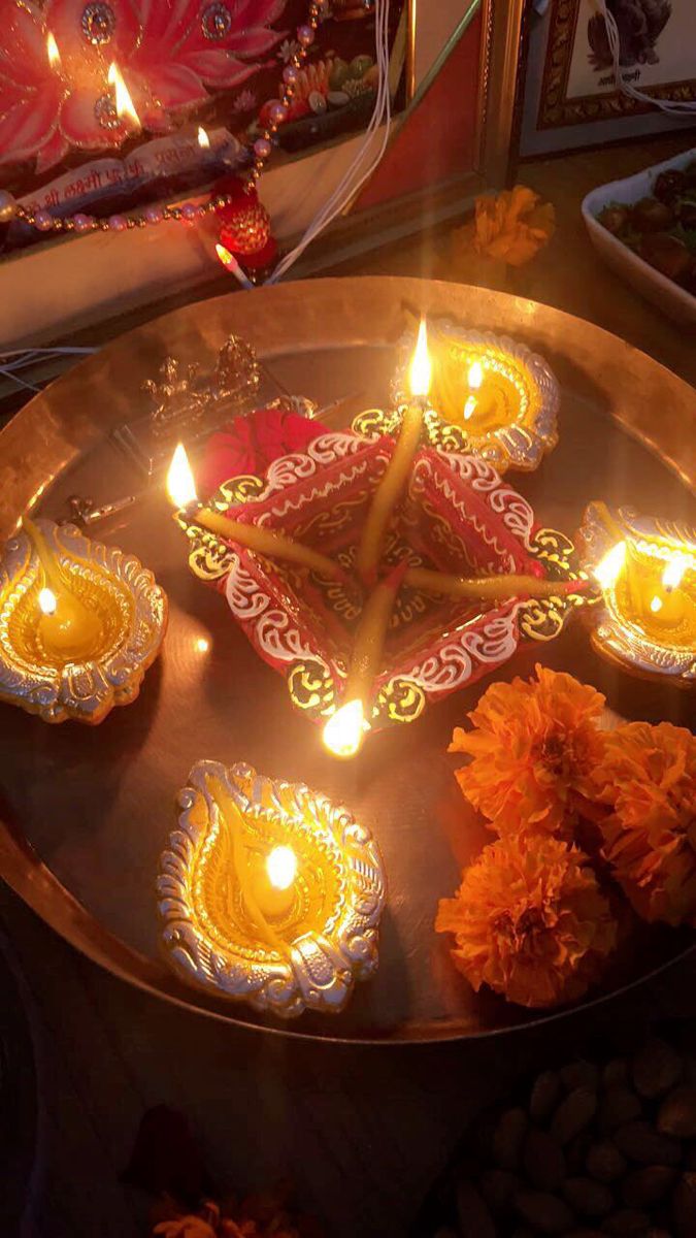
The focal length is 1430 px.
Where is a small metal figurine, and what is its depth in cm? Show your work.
Pixel: (202, 388)
Edges: (150, 413), (256, 358)
Apparent size = sqrt((256 - 150)^2 + (413 - 358)^2) = 119 px
Physical size ≈ 4.2 cm
Depth = focal length * physical size / apparent size = 1430 * 4.2 / 119 = 50.5 cm
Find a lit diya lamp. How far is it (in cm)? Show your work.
Pixel: (269, 892)
Edges: (195, 767), (338, 1009)
Apparent size = sqrt((338 - 195)^2 + (1009 - 767)^2) = 281 px
Physical size ≈ 7.9 cm
Depth = focal length * physical size / apparent size = 1430 * 7.9 / 281 = 40.2 cm
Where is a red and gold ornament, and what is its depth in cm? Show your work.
Pixel: (245, 224)
Edges: (230, 175), (259, 268)
Apparent size = sqrt((259 - 230)^2 + (268 - 175)^2) = 97 px
Physical size ≈ 3.8 cm
Depth = focal length * physical size / apparent size = 1430 * 3.8 / 97 = 56.0 cm
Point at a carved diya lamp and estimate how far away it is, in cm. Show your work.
Pixel: (421, 538)
Edges: (191, 549), (585, 596)
Apparent size = sqrt((585 - 191)^2 + (596 - 549)^2) = 397 px
Physical size ≈ 12.3 cm
Depth = focal length * physical size / apparent size = 1430 * 12.3 / 397 = 44.3 cm
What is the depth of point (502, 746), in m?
0.41
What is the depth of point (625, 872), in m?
0.40
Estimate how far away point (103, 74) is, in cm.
48.9
